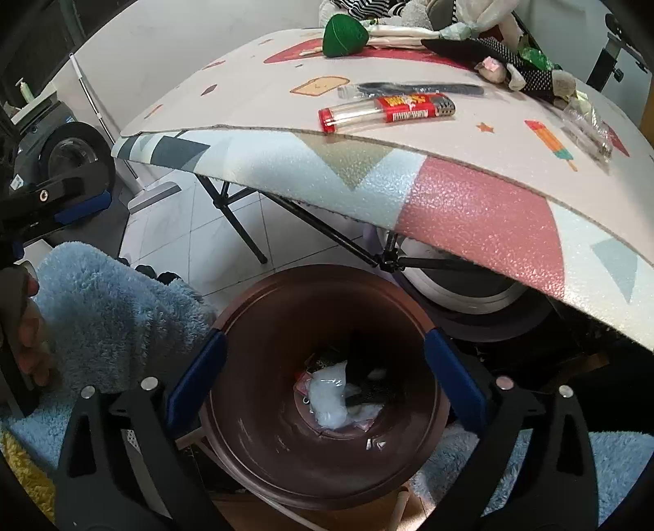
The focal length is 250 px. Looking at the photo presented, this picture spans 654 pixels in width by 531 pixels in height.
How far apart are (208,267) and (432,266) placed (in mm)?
682

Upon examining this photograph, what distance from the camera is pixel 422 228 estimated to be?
4.05 inches

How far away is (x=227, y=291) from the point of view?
700mm

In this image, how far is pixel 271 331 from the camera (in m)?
0.34

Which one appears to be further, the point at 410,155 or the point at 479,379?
the point at 410,155

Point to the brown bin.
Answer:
(261,408)

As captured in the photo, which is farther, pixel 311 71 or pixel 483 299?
pixel 483 299

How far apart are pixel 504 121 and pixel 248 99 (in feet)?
0.72

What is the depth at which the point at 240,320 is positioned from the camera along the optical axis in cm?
27.7

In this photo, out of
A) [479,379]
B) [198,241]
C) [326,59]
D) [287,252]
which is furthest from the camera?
[198,241]

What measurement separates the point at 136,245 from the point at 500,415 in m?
1.28

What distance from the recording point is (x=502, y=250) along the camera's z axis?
88mm

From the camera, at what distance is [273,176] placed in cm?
13.7

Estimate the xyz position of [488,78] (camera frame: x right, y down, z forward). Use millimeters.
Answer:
(147, -167, 147)

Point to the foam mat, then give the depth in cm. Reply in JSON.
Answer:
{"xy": [469, 204], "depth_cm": 9.8}

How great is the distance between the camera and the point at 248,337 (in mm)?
304

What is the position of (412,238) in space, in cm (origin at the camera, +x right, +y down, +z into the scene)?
(3.7, -1.0, 10.6)

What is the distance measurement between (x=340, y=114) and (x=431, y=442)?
0.26 meters

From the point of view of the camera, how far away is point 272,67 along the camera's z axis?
25.4 centimetres
